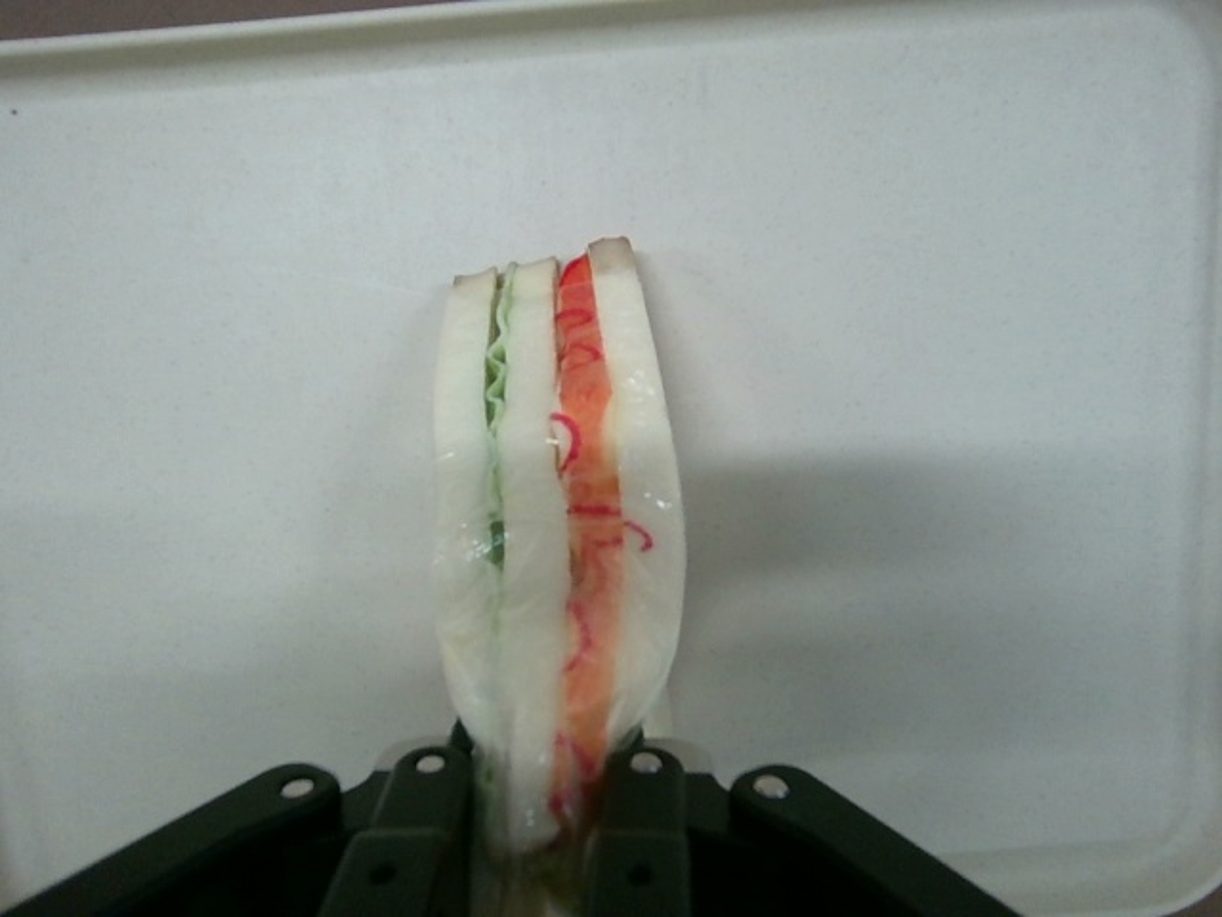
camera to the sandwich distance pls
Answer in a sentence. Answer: Relative to the camera, the sandwich sits at a depth of 14.5 centimetres.
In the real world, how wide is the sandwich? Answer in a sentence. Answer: The breadth of the sandwich is about 4.9 centimetres.
